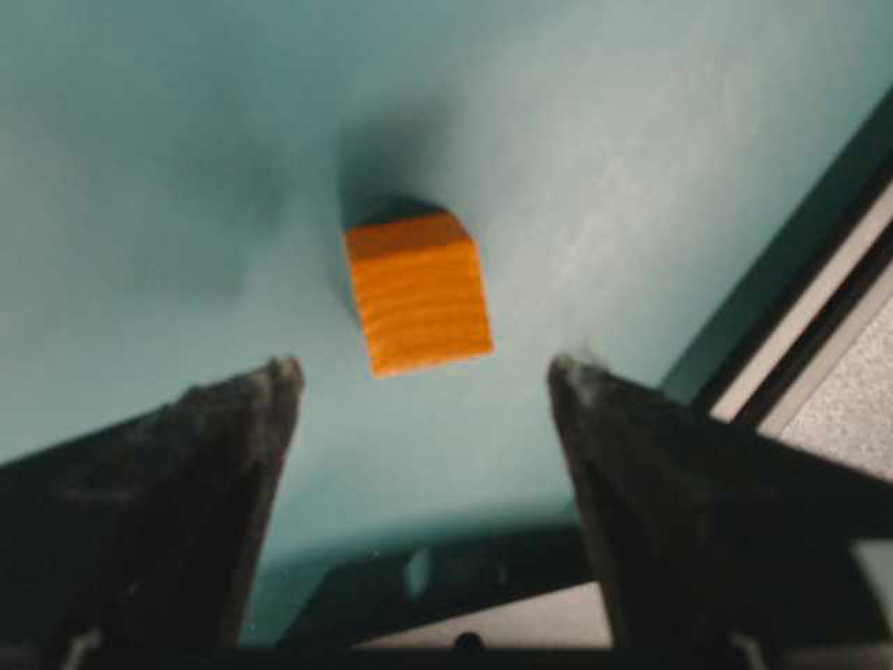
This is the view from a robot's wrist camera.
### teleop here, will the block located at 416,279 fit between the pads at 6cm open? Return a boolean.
true

